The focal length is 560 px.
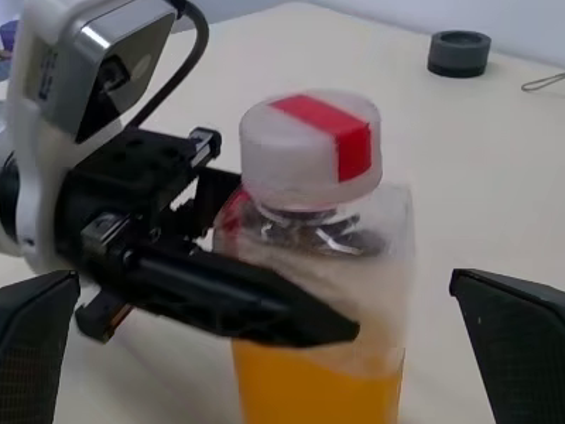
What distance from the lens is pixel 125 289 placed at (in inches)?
6.83

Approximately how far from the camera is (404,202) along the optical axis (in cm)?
16.6

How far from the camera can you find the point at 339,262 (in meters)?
0.152

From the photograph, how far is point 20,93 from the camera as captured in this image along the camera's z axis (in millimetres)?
161

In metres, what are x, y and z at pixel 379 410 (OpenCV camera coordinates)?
(0.031, 0.064, 0.183)

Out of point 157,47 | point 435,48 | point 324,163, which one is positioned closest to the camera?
point 324,163

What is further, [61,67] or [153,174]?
[153,174]

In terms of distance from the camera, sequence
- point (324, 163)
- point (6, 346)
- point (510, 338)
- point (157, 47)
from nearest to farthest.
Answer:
1. point (6, 346)
2. point (510, 338)
3. point (324, 163)
4. point (157, 47)

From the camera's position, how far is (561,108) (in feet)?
1.907

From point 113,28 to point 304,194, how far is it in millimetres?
73

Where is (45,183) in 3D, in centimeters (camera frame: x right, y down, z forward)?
(-8.0, -1.0, 18.1)

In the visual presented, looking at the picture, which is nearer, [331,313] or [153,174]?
[331,313]

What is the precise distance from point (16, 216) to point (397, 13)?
715 millimetres

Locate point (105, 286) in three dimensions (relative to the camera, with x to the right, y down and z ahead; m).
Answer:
(-0.059, 0.025, 0.180)

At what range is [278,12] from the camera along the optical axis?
0.877 m

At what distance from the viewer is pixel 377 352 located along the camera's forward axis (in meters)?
0.163

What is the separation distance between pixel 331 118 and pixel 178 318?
7.4 centimetres

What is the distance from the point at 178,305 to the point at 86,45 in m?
0.079

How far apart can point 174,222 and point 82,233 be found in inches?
1.57

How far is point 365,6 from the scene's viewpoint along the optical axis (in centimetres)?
83.0

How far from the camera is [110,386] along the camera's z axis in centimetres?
28.2

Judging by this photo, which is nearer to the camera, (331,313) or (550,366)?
(550,366)

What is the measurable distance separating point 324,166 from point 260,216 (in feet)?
0.089
